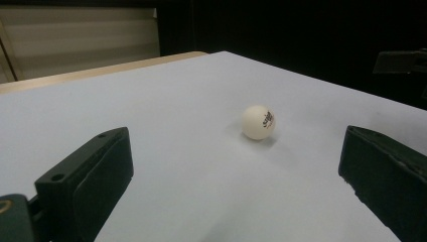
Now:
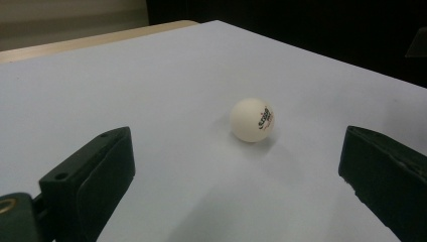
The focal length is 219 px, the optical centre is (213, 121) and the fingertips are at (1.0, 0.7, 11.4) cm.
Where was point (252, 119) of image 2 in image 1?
[257, 119]
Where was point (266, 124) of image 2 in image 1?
[269, 123]
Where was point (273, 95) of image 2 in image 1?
[275, 107]
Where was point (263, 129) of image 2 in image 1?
[266, 127]
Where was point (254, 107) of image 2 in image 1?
[259, 110]
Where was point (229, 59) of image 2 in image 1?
[236, 81]
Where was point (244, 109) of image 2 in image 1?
[251, 112]
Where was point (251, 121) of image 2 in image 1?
[257, 121]
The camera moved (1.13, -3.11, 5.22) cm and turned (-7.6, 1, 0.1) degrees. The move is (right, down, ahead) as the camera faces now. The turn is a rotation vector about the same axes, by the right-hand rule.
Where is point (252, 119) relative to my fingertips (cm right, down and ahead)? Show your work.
In image 1: (257, 119)
Lens distortion: small
Corrected for the turn = (257, 119) rotated by (7.6, -1, -0.1) degrees = (253, 90)
Disparity in y = 90 - 119 = -29 px
Pixels from centre = 90 - 121 = -31 px
Depth = (focal length * move down - pixels from centre * move ahead) / disparity = (219 * (-3.11) - (-31) * 5.22) / (-29) = (-681.09 - (-161.82)) / (-29) = -519.27 / (-29) = 17.9 cm
Right of the camera = (x - centre x) * depth / focal length = (252 - 213) * 17.9 / 219 = 3.2 cm
Down from the camera = (y - centre y) * depth / focal length = (119 - 121) * 17.9 / 219 = -0.2 cm
Offset = (right, down, depth) - fingertips = (3.2, -0.2, 17.9) - (1.0, 0.7, 11.4) = (2.2, -0.9, 6.5) cm
Between the fingers? no
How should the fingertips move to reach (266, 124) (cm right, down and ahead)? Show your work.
In image 1: (269, 123)
Lens distortion: small
Corrected for the turn = (269, 123) rotated by (7.6, -1, -0.1) degrees = (265, 94)
Disparity in y = 94 - 124 = -30 px
Pixels from centre = 94 - 121 = -27 px
Depth = (focal length * move down - pixels from centre * move ahead) / disparity = (219 * (-3.11) - (-27) * 5.22) / (-30) = (-681.09 - (-140.94)) / (-30) = -540.15 / (-30) = 18.0 cm
Right of the camera = (x - centre x) * depth / focal length = (266 - 213) * 18.0 / 219 = 4.4 cm
Down from the camera = (y - centre y) * depth / focal length = (124 - 121) * 18.0 / 219 = 0.2 cm
Offset = (right, down, depth) - fingertips = (4.4, 0.2, 18.0) - (1.0, 0.7, 11.4) = (3.4, -0.5, 6.6) cm
Between the fingers? no
